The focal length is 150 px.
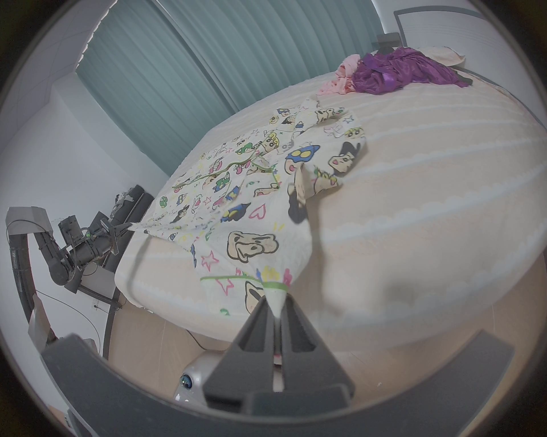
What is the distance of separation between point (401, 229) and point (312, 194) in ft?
0.305

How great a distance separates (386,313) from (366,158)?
17.6cm

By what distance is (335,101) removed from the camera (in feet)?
1.092

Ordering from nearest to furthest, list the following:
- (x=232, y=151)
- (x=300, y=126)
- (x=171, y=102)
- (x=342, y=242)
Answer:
1. (x=342, y=242)
2. (x=300, y=126)
3. (x=232, y=151)
4. (x=171, y=102)

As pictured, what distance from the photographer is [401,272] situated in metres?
0.089

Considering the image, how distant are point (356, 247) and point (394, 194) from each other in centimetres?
7.2

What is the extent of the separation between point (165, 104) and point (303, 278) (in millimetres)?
2237

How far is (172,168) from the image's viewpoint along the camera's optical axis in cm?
203.7

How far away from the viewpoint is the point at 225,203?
254mm

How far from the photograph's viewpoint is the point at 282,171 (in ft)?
0.654

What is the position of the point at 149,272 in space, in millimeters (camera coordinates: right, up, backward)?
(-277, -120, -256)

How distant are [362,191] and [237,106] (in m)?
1.732

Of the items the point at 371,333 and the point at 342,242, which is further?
the point at 342,242

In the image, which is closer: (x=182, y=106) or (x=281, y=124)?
(x=281, y=124)

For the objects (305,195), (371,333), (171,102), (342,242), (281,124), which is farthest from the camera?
(171,102)

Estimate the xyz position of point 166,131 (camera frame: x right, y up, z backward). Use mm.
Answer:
(-1437, 1168, -1524)

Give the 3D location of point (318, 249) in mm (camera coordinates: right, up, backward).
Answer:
(42, -29, -133)

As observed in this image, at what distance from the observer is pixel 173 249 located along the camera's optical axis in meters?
0.244

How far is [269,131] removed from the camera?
382mm

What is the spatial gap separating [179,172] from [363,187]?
880 mm

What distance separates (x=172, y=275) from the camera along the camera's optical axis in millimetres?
210

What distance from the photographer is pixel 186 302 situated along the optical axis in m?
0.174

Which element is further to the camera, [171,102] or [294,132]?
[171,102]
